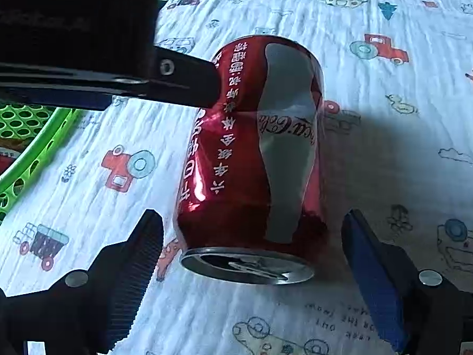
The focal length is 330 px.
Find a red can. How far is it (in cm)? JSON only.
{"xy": [249, 200], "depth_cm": 10.3}
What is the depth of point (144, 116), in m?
0.235
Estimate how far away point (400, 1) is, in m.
0.263
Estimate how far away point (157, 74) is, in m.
0.096
